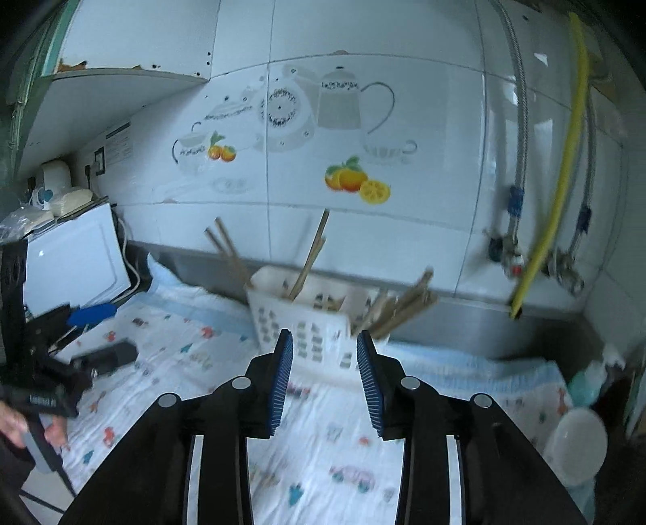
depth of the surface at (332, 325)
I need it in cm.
approximately 28.6 centimeters
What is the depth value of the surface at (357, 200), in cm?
approximately 35.8 centimeters
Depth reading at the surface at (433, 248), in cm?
approximately 35.4 centimeters
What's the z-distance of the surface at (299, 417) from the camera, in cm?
approximately 29.5 centimeters
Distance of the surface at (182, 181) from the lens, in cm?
approximately 43.0 centimeters
